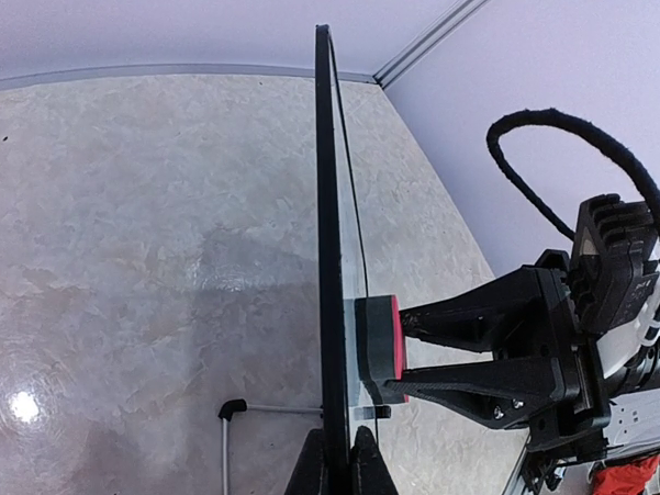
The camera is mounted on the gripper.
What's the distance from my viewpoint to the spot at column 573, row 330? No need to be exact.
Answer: 0.16 metres
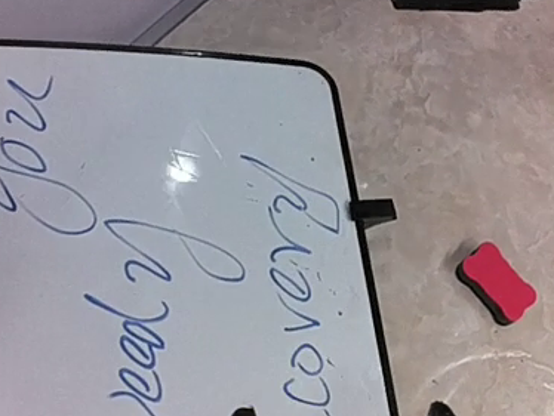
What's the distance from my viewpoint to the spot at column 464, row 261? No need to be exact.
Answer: 0.42 metres
